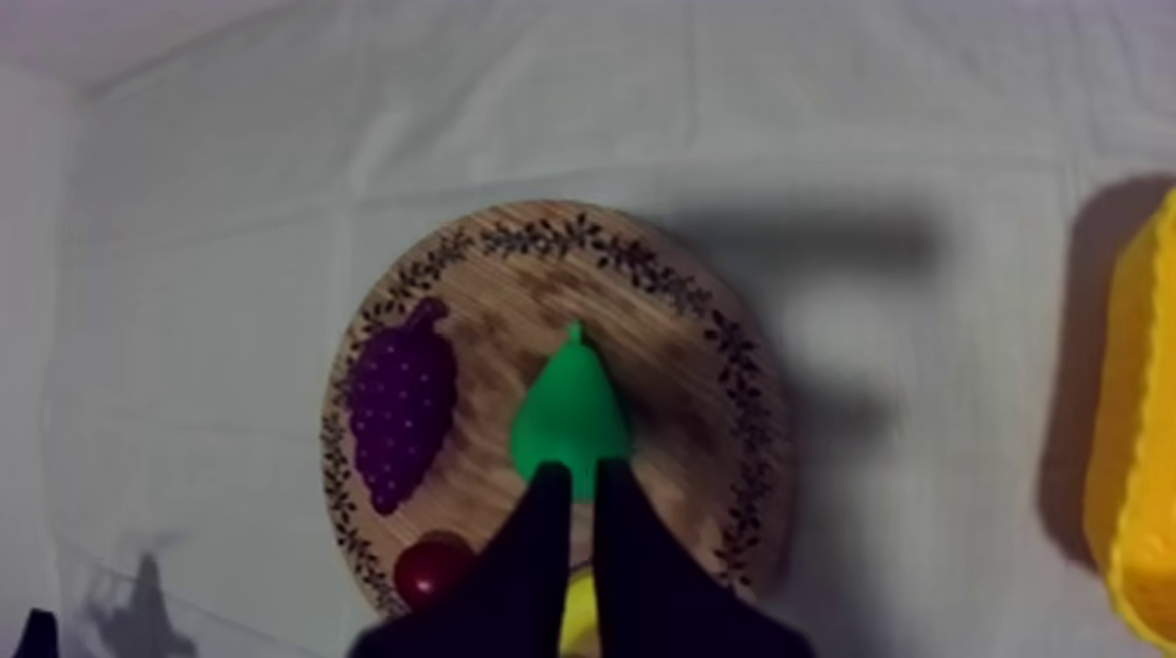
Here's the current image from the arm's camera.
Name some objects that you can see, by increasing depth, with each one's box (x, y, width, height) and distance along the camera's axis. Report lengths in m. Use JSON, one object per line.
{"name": "yellow plastic basket", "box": [1083, 189, 93, 467], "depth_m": 0.203}
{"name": "green toy pear", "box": [509, 322, 123, 180], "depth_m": 0.328}
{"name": "round wooden plate", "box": [322, 201, 472, 415], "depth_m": 0.356}
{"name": "red toy fruit", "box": [394, 537, 82, 74], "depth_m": 0.365}
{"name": "purple toy grapes", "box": [348, 298, 109, 218], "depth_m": 0.371}

